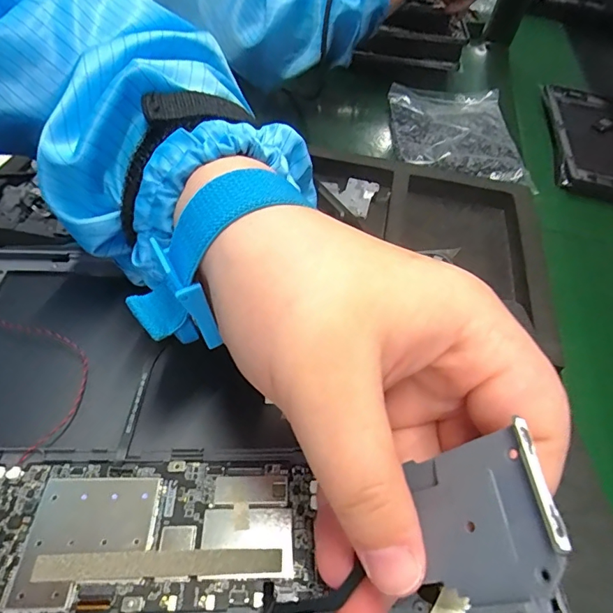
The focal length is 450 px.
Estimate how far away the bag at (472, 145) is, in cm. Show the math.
Endpoints: (391, 86), (537, 192)
True size: about 21.8 cm
Size in the image = sqrt((537 - 391)^2 + (192 - 86)^2) = 180 px
Distance from the camera = focal length * true size / size in the image = 450 * 21.8 / 180 = 54.5 cm
